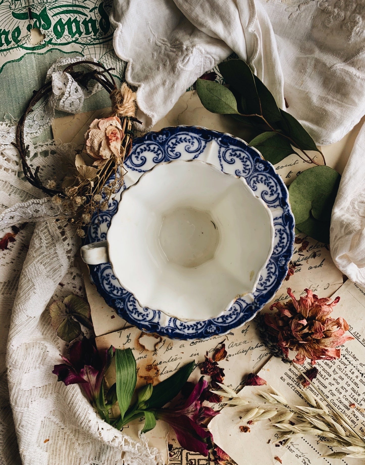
Prompt: Give me the longest visible dimension of the green leaf located at (314, 200).
A: 89 mm B: 51 mm C: 29 mm
Response: B

Prompt: Quick check: width of the dried chrysanthemum located at (307, 327)?
A: 57 mm B: 29 mm
Response: A

Prompt: Is the blue and white saucer located at (228, 163)'s width bigger than 200 mm?
A: Yes B: No
Response: B

